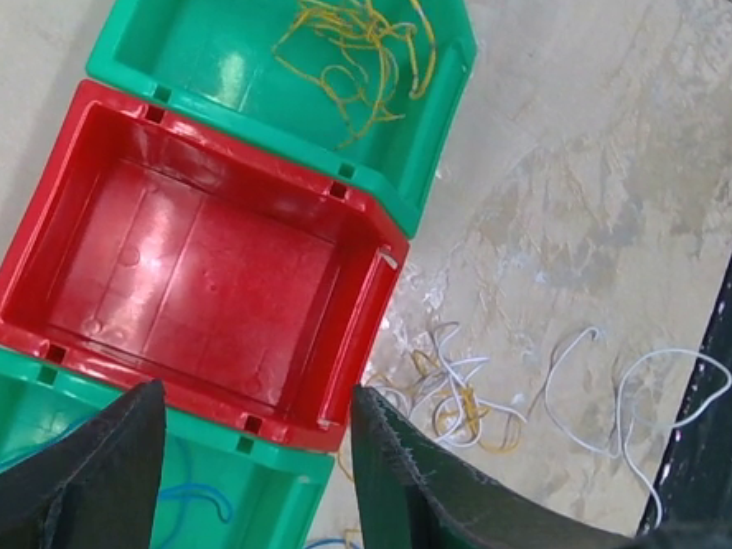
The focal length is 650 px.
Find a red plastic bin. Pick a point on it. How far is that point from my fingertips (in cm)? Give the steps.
Where the fingertips would meet: at (255, 396), depth ≈ 14.8 cm
Red plastic bin: at (178, 256), depth ≈ 35.6 cm
Forward = object depth − fingertip depth = 35.6 − 14.8 = 20.8 cm
Right of the fingertips ≈ -5.4 cm
Down from the fingertips ≈ -4.3 cm
Total distance = √(forward² + right² + down²) = √(20.8² + (-5.4)² + (-4.3)²) = 21.9 cm
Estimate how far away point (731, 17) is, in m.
0.438
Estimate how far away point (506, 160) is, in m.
0.400
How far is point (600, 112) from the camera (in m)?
0.414
